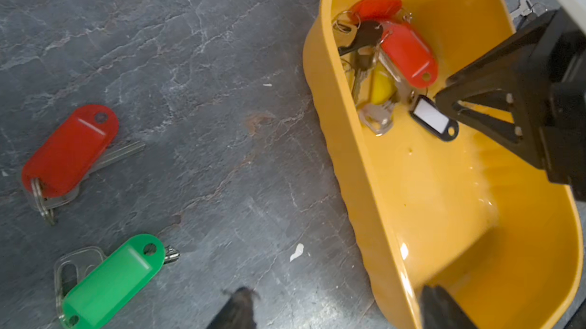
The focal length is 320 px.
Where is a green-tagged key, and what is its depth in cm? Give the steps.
Position in the image: (129, 267)
Endpoints: (96, 267), (129, 300)
Size in pixels = √((129 − 96)² + (300 − 267)²) = 47 px
Physical size ≈ 2.2 cm
Distance from the camera = focal length × physical size ÷ size in pixels = 320 × 2.2 ÷ 47 = 15.0 cm
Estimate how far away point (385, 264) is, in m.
0.178
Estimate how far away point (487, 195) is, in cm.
28.3
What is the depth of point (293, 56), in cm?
23.1
